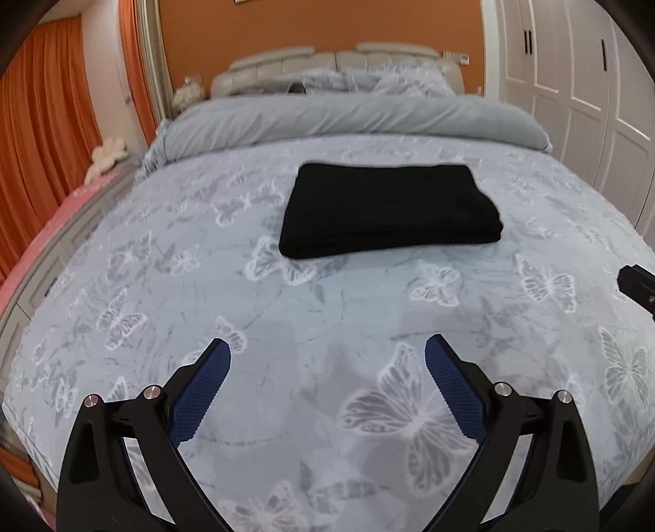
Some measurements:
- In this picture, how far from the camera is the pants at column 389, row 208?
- 322 mm.
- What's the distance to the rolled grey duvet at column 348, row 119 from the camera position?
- 772 mm.
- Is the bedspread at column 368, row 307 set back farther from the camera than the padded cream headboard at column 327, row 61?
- No.
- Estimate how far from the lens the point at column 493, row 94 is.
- 1498 mm.
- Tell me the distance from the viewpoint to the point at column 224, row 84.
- 1358 mm.
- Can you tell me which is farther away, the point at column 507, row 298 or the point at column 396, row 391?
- The point at column 507, row 298.
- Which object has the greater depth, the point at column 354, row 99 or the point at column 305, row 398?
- The point at column 354, row 99.
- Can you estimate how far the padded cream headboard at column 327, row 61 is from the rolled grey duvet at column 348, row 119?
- 1050 mm.
